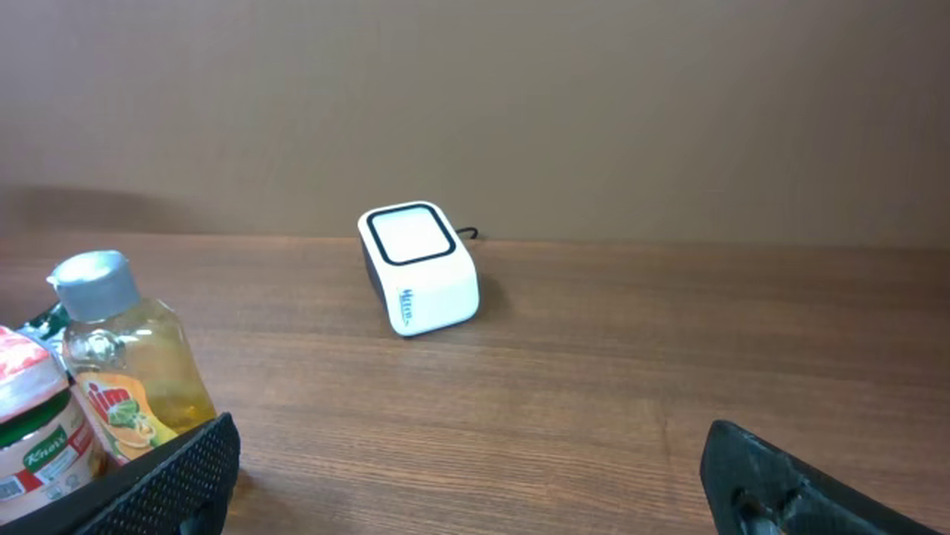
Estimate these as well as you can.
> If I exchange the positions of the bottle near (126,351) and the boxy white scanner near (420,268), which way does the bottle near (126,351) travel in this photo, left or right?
Right.
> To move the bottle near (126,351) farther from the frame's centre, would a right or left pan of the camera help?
Right.
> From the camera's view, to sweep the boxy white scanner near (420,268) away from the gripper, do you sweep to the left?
Yes.
